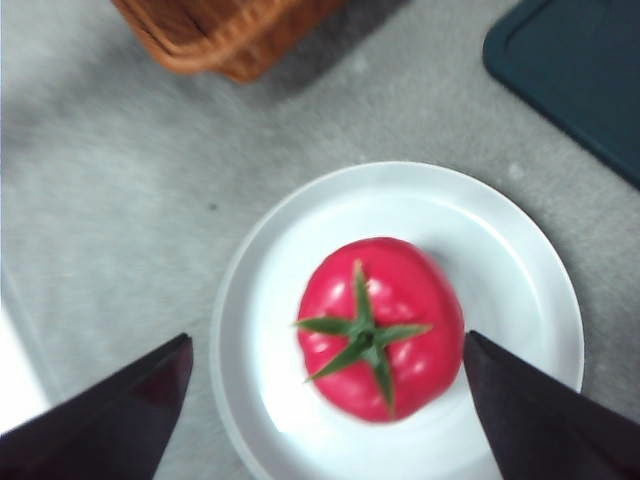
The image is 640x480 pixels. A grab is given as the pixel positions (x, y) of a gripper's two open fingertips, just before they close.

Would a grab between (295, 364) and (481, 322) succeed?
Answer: Yes

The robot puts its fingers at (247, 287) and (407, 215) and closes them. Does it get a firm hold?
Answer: No

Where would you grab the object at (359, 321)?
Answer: [[327, 415], [433, 247]]

